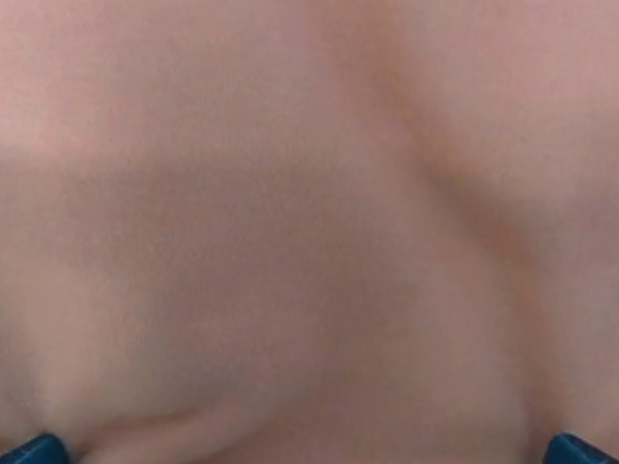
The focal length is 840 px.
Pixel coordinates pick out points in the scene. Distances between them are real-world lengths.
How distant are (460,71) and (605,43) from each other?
0.070 ft

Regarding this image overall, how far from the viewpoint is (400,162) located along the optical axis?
12.4 cm

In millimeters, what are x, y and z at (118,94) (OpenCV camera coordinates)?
(-26, -18, 117)

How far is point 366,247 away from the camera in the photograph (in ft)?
0.420

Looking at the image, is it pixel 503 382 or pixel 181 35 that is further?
pixel 503 382

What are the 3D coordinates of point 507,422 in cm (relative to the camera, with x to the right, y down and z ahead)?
(3.4, 3.3, 14.2)

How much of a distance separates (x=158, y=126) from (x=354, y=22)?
0.100 ft

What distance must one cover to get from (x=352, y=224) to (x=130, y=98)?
0.036 m

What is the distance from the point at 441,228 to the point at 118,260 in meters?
0.049

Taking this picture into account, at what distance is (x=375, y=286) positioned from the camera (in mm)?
130

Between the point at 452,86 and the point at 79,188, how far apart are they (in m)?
0.055

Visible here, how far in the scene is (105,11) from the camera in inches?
4.48

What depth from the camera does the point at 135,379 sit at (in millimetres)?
132

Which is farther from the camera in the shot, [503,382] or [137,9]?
[503,382]

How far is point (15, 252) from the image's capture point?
0.126 m

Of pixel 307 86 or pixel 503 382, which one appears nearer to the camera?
pixel 307 86

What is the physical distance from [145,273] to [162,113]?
2.4 centimetres

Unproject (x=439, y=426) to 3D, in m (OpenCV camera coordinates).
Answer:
(0.022, 0.033, 0.141)

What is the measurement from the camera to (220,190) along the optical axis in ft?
0.404

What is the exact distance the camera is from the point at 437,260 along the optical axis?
13.0 centimetres

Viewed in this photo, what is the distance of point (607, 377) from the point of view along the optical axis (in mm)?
138
